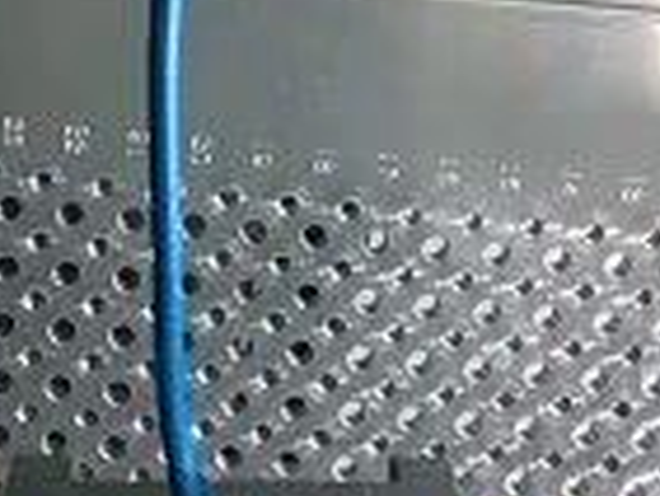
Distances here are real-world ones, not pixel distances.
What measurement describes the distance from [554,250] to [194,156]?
122 mm

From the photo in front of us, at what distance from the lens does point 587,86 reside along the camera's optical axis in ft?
1.493

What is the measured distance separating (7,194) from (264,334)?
0.096 metres

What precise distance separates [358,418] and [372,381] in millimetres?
15

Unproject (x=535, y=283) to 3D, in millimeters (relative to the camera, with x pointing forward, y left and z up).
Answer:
(470, -67, -12)

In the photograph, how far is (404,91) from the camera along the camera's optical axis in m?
0.451

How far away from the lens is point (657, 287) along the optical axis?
0.474 meters

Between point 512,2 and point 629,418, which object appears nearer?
point 512,2

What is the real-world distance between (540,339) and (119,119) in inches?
6.18

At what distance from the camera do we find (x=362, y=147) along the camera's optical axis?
454 millimetres

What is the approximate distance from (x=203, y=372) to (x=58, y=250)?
6.4 centimetres

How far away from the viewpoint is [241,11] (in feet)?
1.442

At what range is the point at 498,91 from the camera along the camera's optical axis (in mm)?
453

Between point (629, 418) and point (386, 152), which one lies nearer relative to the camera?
point (386, 152)

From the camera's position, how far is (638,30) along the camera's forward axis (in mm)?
452

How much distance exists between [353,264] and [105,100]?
0.096 m

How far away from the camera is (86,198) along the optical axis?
0.450m

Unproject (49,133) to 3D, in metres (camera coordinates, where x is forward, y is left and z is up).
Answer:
(0.444, 0.089, 0.036)

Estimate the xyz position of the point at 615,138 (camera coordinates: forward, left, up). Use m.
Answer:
(0.460, -0.090, 0.034)

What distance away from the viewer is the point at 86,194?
0.450 m
